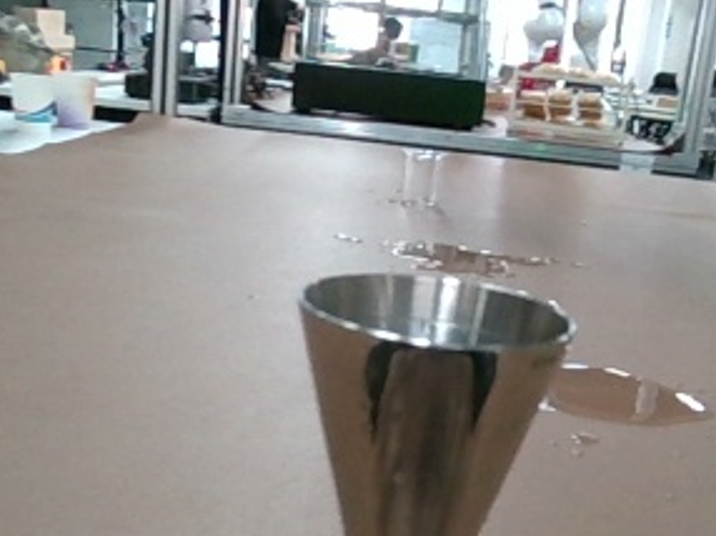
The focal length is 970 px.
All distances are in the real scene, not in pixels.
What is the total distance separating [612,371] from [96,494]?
0.309 metres

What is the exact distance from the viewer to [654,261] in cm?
90.1

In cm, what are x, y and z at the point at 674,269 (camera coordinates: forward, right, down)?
(86.8, 28.9, 0.1)

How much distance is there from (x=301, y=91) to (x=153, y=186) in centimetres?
140.2

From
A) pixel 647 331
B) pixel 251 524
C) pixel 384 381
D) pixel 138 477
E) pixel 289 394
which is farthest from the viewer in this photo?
pixel 647 331

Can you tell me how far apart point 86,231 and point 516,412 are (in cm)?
66.7

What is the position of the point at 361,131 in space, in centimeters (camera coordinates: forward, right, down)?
(235.9, 1.3, -32.5)

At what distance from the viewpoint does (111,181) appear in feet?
3.407

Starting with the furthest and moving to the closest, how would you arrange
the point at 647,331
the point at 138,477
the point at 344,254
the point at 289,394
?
the point at 344,254 > the point at 647,331 > the point at 289,394 > the point at 138,477

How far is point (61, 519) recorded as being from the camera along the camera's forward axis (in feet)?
1.047

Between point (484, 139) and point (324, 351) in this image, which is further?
point (484, 139)

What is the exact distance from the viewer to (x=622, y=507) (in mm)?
364

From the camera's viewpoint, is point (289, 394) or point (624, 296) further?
point (624, 296)

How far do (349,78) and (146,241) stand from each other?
171.0 cm

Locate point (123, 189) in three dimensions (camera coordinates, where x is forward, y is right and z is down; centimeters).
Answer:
(100.8, -23.5, -7.8)

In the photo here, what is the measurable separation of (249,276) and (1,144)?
782mm

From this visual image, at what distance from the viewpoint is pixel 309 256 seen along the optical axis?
77.3 cm

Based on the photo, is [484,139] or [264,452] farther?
[484,139]

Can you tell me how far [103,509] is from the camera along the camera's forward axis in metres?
0.329

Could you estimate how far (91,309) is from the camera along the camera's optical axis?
56.8 centimetres

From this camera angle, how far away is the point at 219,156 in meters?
1.364

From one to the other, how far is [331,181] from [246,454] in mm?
853

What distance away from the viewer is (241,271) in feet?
2.270
